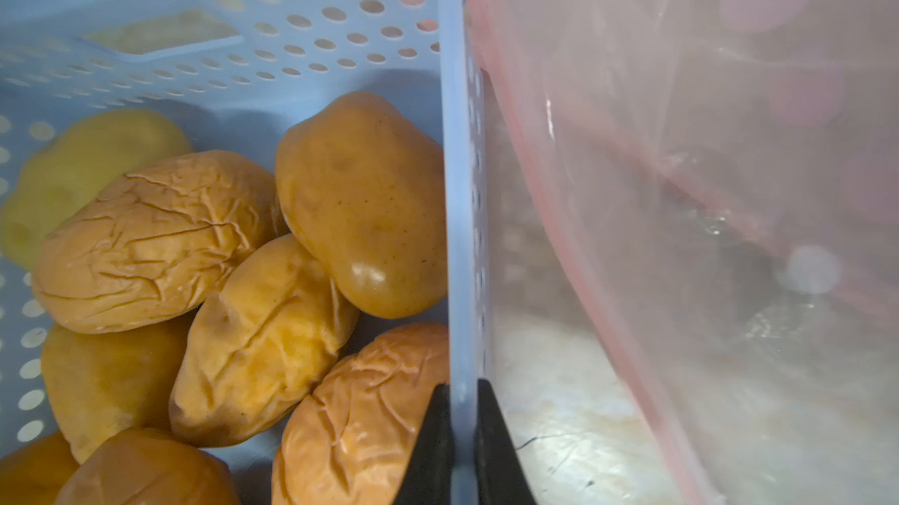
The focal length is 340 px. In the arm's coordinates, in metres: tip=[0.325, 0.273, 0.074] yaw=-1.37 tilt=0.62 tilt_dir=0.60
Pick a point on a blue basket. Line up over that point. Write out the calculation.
Blue basket: at (311, 8)
Going straight down, the gripper lands at: (500, 347)
Error right in the picture ≈ -0.060 m
Error up in the picture ≈ 0.121 m
Picture right, in the arm's axes = (cos(yaw), sin(yaw)) = (cos(-1.37), sin(-1.37)) = (0.199, -0.980)
Picture up, in the arm's axes = (-sin(yaw), cos(yaw)) = (0.980, 0.199)
Move = error right × picture right + error up × picture up = -0.060 × (0.199, -0.980) + 0.121 × (0.980, 0.199) = (0.107, 0.083) m
Target = tip + move = (0.325, 0.273) + (0.107, 0.083) = (0.432, 0.356) m
Distance to move = √(0.107² + 0.083²) = 0.135 m
Lined up before the move (within 0.02 m)? 0.135 ≥ 0.02, so no
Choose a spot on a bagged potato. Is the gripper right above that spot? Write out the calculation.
Bagged potato: at (152, 248)
Going straight down, the gripper lands at: (500, 347)
Error right in the picture ≈ -0.127 m
Error up in the picture ≈ 0.039 m
Picture right, in the arm's axes = (cos(yaw), sin(yaw)) = (cos(-1.37), sin(-1.37)) = (0.199, -0.980)
Picture up, in the arm's axes = (-sin(yaw), cos(yaw)) = (0.980, 0.199)
Move = error right × picture right + error up × picture up = -0.127 × (0.199, -0.980) + 0.039 × (0.980, 0.199) = (0.013, 0.132) m
Target = tip + move = (0.325, 0.273) + (0.013, 0.132) = (0.338, 0.405) m
Distance to move = √(0.013² + 0.132²) = 0.133 m
Lined up (within 0.02 m)? 0.133 ≥ 0.02, so no
